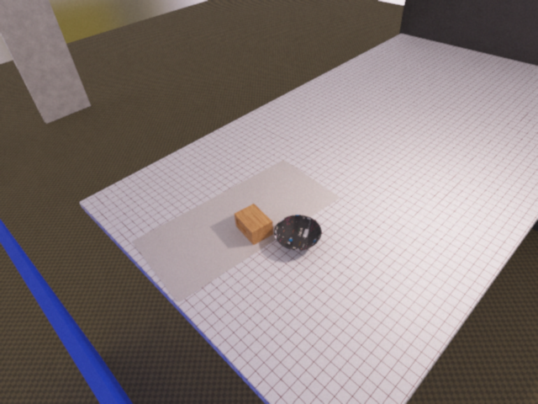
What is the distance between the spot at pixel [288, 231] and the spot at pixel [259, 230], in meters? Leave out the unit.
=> 0.093
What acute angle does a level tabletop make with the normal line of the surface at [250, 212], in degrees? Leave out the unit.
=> 90
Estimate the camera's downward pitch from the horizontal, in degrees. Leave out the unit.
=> 42
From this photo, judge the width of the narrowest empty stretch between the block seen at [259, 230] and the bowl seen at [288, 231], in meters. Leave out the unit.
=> 0.008
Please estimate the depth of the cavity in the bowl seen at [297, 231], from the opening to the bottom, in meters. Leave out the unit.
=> 0.034
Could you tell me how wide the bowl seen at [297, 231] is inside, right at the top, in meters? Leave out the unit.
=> 0.123
